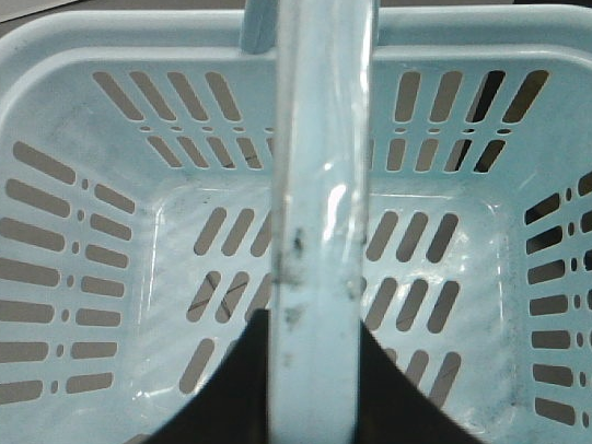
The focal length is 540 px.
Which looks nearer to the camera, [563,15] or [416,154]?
[563,15]

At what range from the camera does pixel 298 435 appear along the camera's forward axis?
0.255 feet

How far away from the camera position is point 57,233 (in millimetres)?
267

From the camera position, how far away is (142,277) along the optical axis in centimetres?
33.7

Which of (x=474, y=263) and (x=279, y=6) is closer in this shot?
(x=279, y=6)

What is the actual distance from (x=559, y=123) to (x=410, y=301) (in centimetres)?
13.0

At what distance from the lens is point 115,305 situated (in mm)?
316

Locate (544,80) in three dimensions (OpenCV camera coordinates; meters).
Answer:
(0.103, -0.059, 0.223)

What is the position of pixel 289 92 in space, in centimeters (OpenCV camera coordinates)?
(-0.1, -2.1, 8.8)

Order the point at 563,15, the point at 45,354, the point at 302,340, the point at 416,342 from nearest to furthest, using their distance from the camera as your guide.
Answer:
the point at 302,340 → the point at 563,15 → the point at 45,354 → the point at 416,342

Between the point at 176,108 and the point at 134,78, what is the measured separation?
0.083ft

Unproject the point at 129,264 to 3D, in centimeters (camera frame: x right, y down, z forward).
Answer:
(-10.0, 2.5, 33.0)

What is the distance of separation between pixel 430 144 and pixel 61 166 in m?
0.187

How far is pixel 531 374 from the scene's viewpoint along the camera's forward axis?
11.00 inches

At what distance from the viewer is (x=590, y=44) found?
0.192 metres

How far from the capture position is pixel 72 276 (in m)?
0.281

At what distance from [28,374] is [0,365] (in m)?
0.020

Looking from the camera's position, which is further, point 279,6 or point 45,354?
point 45,354

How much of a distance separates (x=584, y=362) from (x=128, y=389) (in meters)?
0.238

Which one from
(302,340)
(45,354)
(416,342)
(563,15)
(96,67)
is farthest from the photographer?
(416,342)

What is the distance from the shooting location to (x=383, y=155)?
0.991 ft

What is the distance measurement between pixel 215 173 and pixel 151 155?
4.2cm

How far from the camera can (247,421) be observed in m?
0.074
